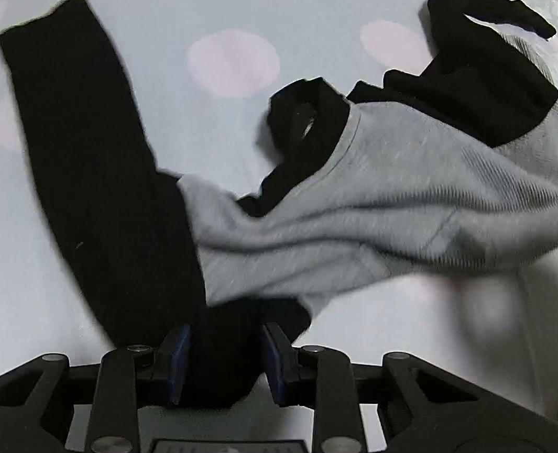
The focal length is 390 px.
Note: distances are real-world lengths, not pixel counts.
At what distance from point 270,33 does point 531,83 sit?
0.708 ft

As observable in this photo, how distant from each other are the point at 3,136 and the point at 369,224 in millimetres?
256

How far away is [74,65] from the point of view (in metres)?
0.251

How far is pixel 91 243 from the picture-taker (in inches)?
7.97

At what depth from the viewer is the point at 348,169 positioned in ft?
0.681

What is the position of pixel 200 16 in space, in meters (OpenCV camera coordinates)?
(-0.064, -0.183, 0.297)

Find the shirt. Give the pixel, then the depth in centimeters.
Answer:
[409,199], 21.1 centimeters

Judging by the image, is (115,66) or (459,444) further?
(115,66)

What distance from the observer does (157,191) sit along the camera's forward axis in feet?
0.708

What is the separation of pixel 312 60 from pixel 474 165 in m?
0.159

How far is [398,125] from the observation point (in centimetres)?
21.5

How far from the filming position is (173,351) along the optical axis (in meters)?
0.102

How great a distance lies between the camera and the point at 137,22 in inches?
11.17

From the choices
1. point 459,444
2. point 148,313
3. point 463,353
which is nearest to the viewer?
point 459,444

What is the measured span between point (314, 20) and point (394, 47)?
78 millimetres

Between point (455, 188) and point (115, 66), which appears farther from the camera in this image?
point (115, 66)

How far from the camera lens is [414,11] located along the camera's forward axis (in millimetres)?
351

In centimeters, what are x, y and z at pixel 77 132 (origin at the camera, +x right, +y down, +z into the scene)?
(-13.4, -6.4, 23.0)
